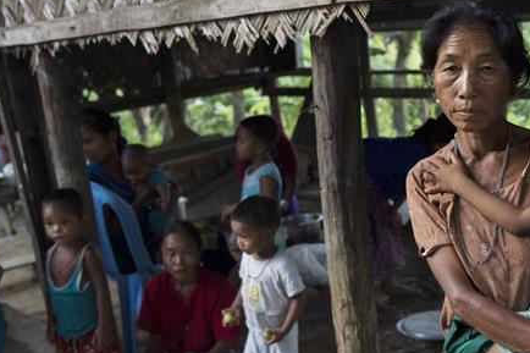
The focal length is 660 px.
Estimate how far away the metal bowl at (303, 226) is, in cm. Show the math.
Edge pixels: (279, 230), (322, 229)
Actual size ≈ 39.1 cm
Size in pixels = √((322 - 279)² + (230 - 229)²) = 43 px
Depth = focal length × actual size / size in pixels = 660 × 39.1 / 43 = 600.1 cm
